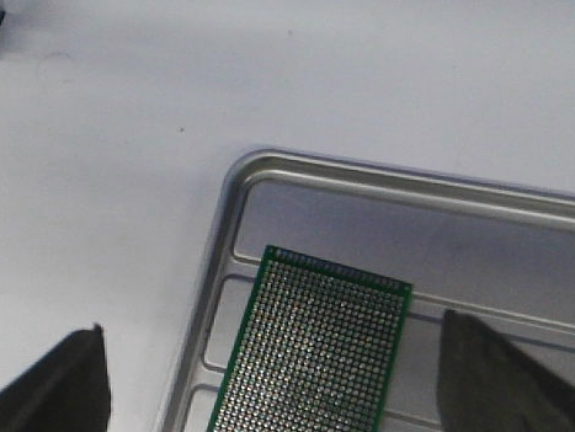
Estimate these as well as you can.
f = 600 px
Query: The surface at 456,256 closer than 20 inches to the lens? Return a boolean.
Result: true
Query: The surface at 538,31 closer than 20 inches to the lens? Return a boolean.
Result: true
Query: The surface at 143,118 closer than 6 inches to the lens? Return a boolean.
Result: false
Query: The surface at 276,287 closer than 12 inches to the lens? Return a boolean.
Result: true
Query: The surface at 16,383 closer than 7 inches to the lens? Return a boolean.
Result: true
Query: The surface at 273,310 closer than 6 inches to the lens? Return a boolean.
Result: false
